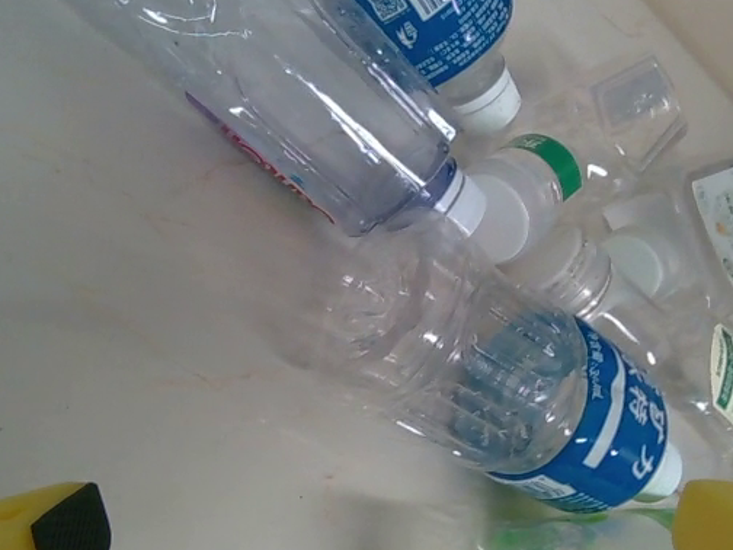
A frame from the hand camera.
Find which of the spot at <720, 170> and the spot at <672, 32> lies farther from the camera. spot at <672, 32>
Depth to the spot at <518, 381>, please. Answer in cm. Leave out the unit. 16.3
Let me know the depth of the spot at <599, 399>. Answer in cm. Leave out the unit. 17.6
